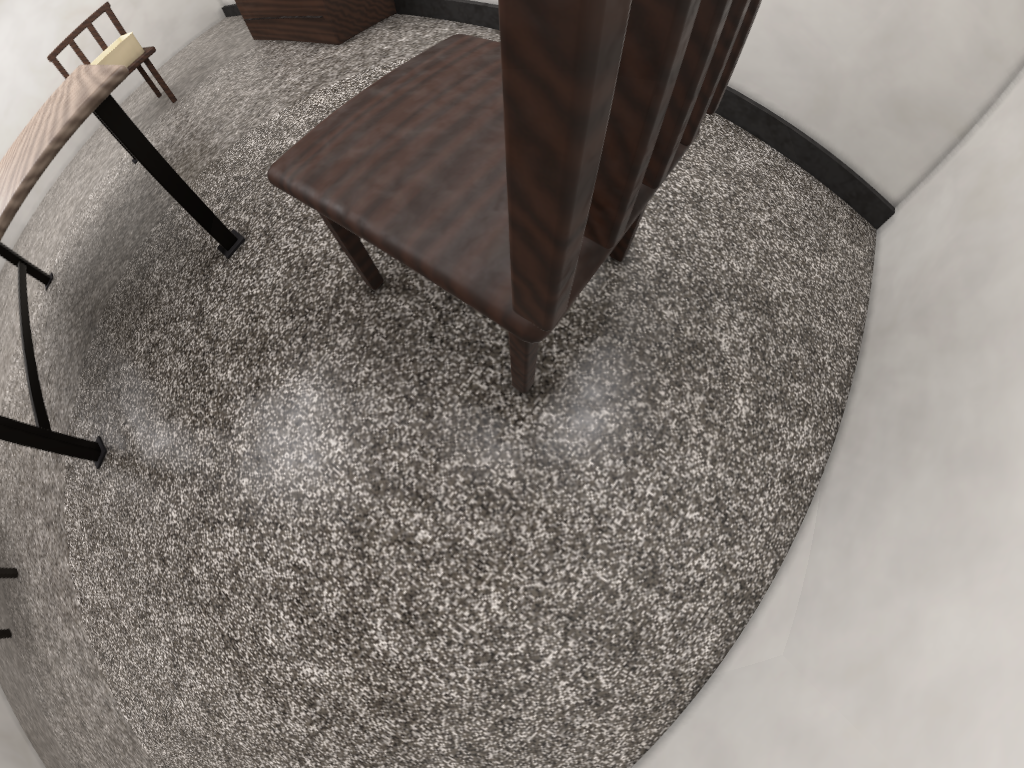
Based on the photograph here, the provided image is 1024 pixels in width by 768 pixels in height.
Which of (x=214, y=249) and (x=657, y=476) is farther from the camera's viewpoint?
(x=214, y=249)

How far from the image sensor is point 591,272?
48.5cm

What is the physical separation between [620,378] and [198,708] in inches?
63.12

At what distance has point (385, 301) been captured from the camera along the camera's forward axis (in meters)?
0.987

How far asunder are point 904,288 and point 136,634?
2.686m

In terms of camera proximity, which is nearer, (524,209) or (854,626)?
(524,209)

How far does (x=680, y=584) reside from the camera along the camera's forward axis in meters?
0.784

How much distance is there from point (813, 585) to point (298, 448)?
124.6 cm

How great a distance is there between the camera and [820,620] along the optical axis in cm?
53.2

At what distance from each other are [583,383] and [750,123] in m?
1.299

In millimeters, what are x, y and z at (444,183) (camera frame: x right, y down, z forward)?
(-96, -284, 514)

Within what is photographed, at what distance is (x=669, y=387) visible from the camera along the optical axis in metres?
0.910

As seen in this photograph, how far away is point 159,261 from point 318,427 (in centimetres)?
108.8

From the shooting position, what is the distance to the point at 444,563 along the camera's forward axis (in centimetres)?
81.3

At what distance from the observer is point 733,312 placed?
96.3 centimetres

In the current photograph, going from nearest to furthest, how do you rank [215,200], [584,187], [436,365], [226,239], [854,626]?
[584,187] → [854,626] → [436,365] → [226,239] → [215,200]

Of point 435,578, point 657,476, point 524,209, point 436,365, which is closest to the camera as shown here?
point 524,209

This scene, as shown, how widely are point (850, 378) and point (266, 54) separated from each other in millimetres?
3247

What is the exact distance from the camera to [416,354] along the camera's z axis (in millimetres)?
945

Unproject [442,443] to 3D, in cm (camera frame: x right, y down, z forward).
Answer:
(-15.6, 13.4, 88.6)

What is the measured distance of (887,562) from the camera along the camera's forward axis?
45.5cm

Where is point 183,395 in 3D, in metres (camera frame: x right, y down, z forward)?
(-0.997, 0.035, 0.931)

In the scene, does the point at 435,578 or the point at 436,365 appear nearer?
the point at 435,578
